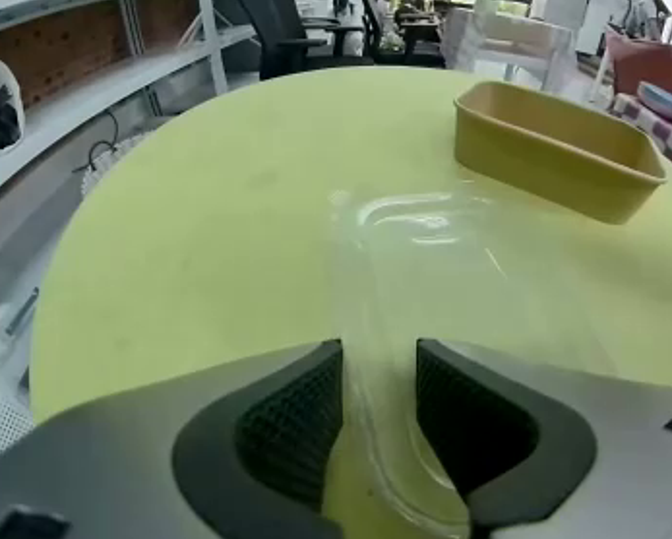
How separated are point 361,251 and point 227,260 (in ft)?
0.250

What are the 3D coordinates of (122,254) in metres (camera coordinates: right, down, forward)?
(-0.135, -0.004, 0.171)

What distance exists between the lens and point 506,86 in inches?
8.55

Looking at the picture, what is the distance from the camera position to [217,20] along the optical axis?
6.319ft

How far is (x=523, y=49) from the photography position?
3.710 ft

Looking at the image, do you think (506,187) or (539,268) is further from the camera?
(506,187)

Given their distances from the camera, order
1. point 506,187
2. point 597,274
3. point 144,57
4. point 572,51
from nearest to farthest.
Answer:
point 597,274 → point 506,187 → point 572,51 → point 144,57

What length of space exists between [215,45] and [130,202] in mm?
1758

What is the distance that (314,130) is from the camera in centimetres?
25.8

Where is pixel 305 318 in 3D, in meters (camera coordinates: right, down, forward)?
(-0.015, 0.024, 0.142)

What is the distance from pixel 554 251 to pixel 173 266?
9.04 inches

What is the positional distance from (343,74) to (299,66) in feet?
3.468

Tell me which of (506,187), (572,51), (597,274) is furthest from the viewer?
(572,51)

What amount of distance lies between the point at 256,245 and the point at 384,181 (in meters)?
0.102

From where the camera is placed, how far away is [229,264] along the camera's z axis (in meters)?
0.164

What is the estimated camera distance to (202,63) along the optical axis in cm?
215.0

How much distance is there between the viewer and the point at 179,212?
193 mm

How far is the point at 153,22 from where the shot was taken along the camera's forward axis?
143.7 centimetres

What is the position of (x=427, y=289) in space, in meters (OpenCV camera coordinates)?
(0.046, 0.011, 0.148)

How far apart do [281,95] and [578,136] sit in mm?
341

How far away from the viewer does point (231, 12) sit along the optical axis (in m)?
1.938

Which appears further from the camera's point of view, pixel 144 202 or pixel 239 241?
pixel 144 202
